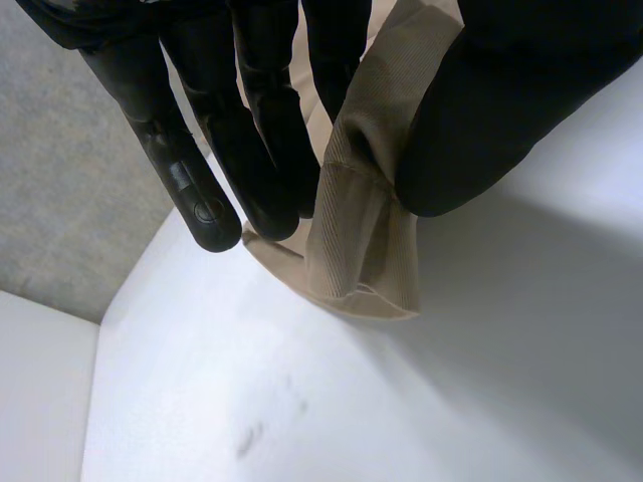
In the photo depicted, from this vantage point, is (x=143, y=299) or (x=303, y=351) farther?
(x=143, y=299)

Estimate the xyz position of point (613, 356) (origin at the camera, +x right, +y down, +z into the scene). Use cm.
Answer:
(9.3, 3.6, 12.5)

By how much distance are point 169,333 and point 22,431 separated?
0.226 meters

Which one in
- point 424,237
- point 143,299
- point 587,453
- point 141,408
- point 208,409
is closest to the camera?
point 587,453

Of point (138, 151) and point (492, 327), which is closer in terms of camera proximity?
point (492, 327)

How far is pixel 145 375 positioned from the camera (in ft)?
1.435

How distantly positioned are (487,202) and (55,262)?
0.736 meters

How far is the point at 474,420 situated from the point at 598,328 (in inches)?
2.14

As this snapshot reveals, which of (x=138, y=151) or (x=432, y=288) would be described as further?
(x=138, y=151)

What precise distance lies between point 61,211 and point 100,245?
0.084m

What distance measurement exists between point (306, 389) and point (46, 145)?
62.8 cm

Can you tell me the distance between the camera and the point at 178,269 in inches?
21.05

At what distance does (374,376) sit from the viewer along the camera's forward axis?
19.4cm

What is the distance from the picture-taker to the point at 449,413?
156mm

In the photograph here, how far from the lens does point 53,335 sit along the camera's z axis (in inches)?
25.12

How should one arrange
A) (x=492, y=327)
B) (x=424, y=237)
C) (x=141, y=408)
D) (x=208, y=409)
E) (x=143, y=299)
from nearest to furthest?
1. (x=492, y=327)
2. (x=424, y=237)
3. (x=208, y=409)
4. (x=141, y=408)
5. (x=143, y=299)

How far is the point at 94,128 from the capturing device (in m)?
0.636

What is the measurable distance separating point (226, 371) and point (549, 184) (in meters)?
0.252

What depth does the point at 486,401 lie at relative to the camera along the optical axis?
0.148 m

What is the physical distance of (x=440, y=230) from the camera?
205 millimetres

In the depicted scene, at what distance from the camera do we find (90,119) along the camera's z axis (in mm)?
630

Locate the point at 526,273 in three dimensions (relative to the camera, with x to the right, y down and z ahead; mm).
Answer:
(83, 12, 159)

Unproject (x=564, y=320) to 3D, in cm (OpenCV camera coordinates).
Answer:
(8.7, 2.8, 14.1)
